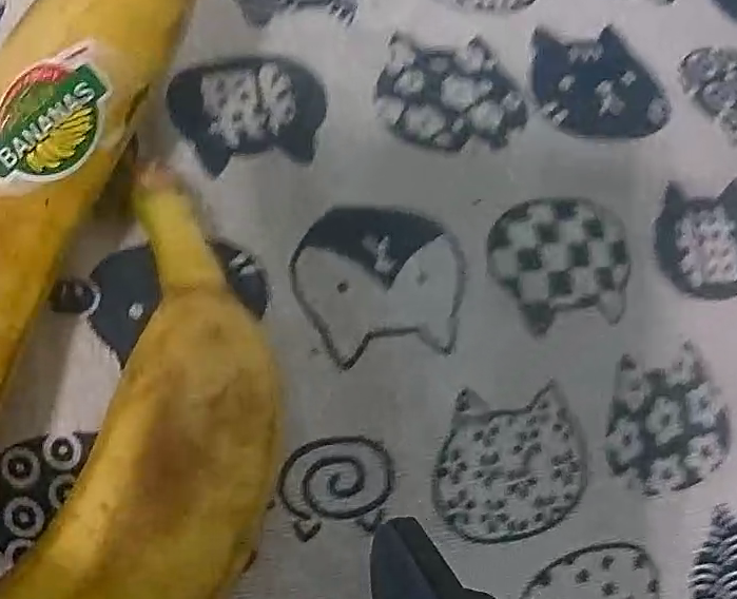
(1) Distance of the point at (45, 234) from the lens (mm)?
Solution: 111 mm
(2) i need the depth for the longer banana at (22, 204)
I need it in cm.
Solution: 10.6 cm
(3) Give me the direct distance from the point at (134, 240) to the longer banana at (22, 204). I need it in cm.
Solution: 3.6 cm
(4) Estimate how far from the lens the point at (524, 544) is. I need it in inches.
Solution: 5.7 in
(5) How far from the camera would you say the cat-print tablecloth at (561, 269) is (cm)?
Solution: 16.0 cm
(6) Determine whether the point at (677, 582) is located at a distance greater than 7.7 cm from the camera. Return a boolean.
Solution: True
